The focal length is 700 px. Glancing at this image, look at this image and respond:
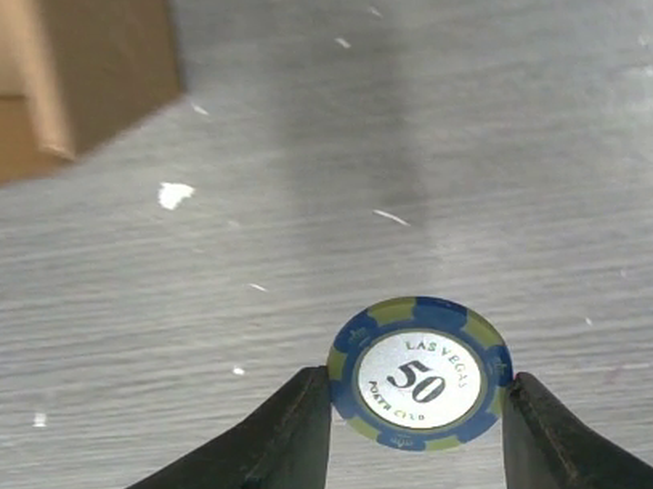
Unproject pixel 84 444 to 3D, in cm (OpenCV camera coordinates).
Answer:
(-8.8, 7.4, 26.4)

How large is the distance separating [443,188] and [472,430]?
0.261ft

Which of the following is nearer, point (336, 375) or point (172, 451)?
point (336, 375)

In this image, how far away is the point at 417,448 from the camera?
151 mm

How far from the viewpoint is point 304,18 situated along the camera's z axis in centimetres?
19.1

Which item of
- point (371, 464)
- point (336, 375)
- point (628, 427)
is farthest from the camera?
point (371, 464)

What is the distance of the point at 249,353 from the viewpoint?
236 mm

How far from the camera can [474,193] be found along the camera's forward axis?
0.201 m

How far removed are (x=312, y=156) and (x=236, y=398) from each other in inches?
3.62

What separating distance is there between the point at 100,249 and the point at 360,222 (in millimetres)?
83

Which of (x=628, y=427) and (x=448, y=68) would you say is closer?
(x=448, y=68)

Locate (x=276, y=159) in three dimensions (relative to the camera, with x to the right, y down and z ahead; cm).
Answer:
(-1.3, -2.4, 20.8)

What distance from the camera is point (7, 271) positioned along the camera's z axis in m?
0.238

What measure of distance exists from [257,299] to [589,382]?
11.3 centimetres

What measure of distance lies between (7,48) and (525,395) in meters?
0.168

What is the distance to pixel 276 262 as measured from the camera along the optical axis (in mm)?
221

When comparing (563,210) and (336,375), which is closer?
(336,375)

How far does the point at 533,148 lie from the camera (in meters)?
0.193

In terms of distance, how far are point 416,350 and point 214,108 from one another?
101 mm

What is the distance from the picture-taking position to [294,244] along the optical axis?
0.714 feet

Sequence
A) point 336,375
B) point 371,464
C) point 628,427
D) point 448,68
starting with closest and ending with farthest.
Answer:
point 336,375, point 448,68, point 628,427, point 371,464

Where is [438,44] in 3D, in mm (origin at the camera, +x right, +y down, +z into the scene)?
(31, -53, 187)

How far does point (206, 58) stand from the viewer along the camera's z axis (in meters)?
0.200
